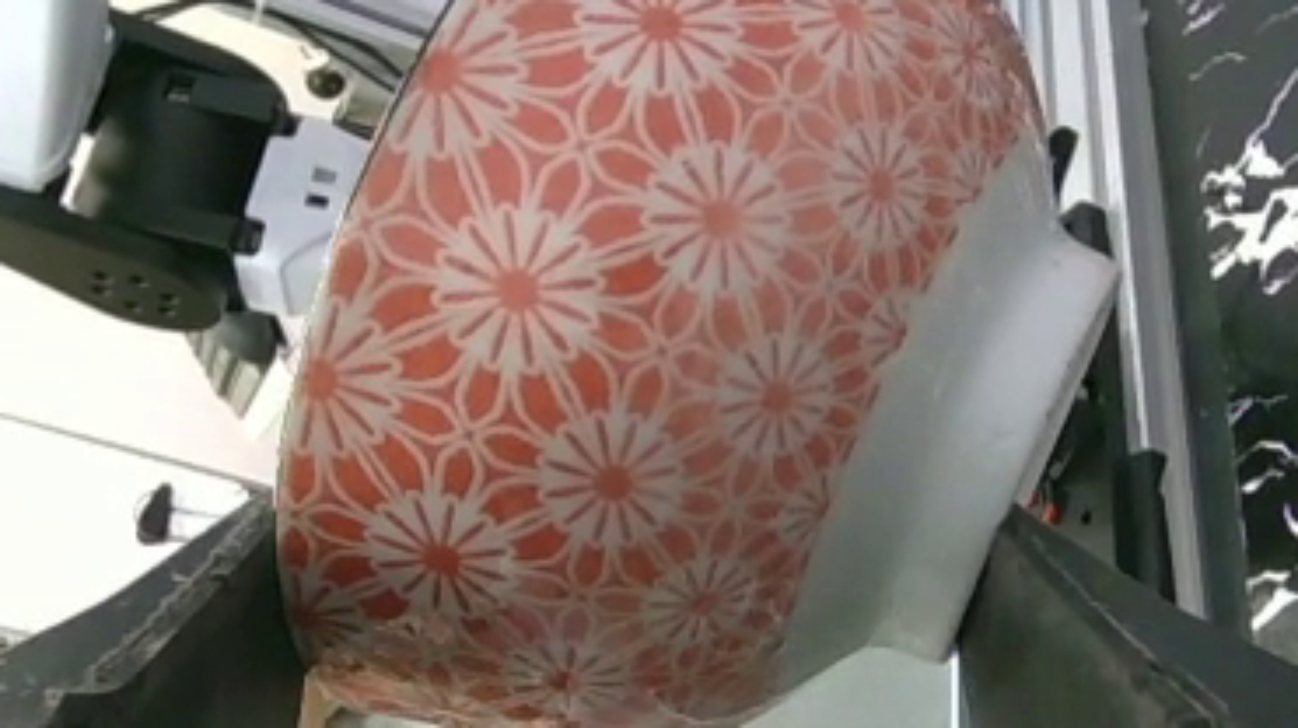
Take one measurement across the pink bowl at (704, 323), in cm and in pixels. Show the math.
Real size ≈ 6.6 cm
Edge pixels: (369, 162), (1008, 502)
Size in pixels = √((1008 - 369)² + (502 - 162)²) = 724 px
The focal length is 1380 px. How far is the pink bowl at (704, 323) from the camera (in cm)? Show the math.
Distance from the camera = focal length × real size / size in pixels = 1380 × 6.6 / 724 = 12.6 cm
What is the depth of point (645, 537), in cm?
11.9
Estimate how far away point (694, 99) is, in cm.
11.6
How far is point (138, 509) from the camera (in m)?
3.191
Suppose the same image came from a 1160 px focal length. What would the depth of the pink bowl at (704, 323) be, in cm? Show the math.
Distance from the camera = focal length × real size / size in pixels = 1160 × 6.6 / 724 = 10.6 cm
